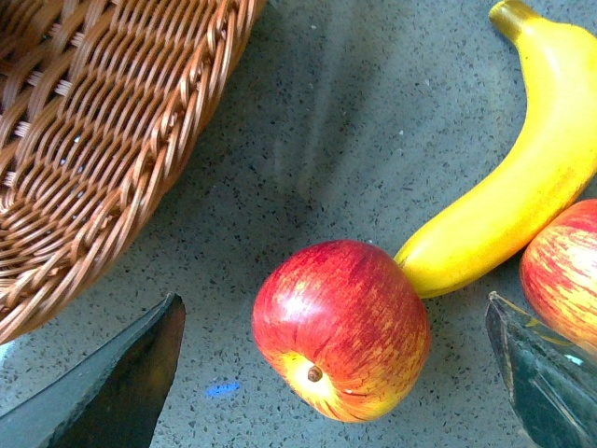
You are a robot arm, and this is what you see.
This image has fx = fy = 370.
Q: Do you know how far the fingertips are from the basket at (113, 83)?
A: 18.5 cm.
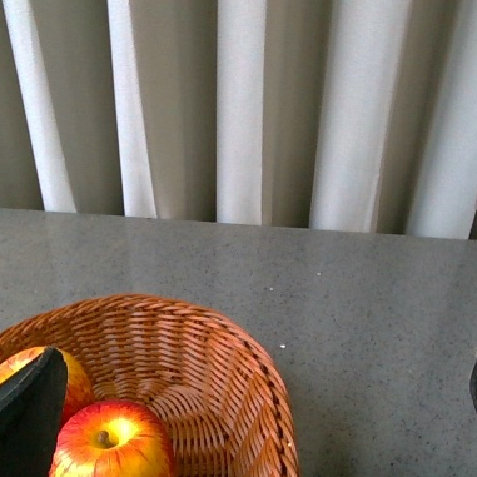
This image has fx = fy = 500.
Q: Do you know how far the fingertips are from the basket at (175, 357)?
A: 31.4 cm.
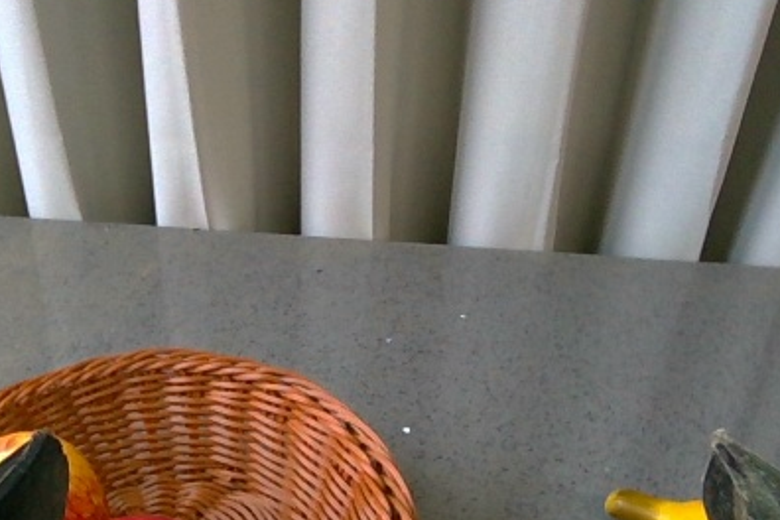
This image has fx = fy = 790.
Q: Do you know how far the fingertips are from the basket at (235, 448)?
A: 31.4 cm.
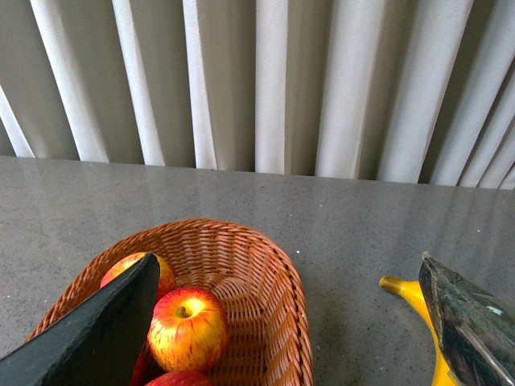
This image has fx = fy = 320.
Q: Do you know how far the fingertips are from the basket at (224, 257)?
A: 31.6 cm.
